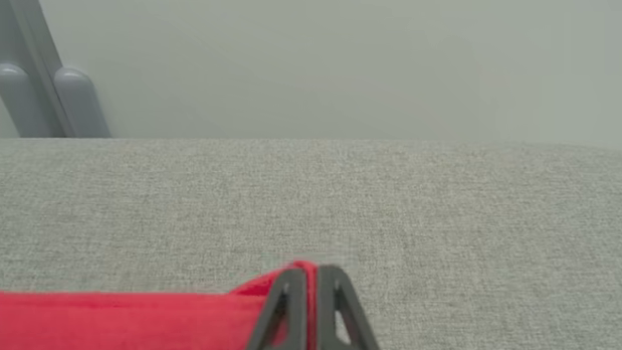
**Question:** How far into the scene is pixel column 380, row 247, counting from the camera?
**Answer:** Looks like 22.9 cm.

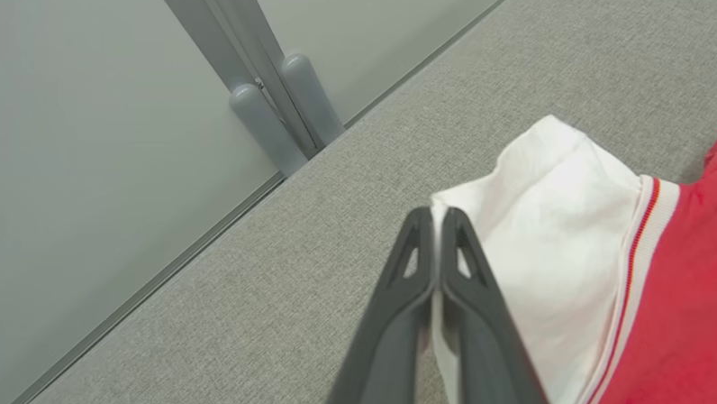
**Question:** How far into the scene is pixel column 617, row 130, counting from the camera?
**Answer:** Looks like 26.1 cm.

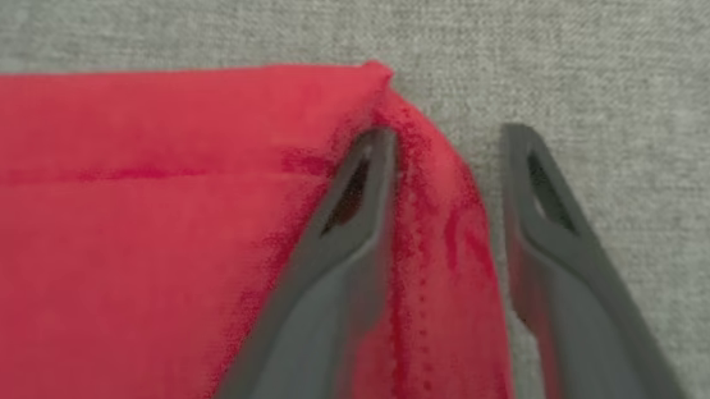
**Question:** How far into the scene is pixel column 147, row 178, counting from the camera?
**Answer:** Looks like 9.7 cm.

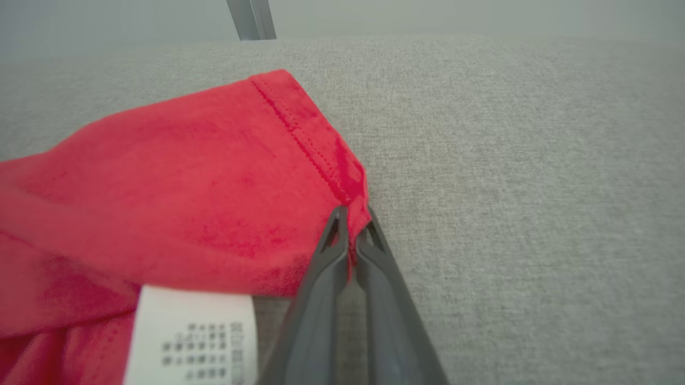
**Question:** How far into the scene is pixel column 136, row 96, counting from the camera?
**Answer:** Looks like 16.1 cm.

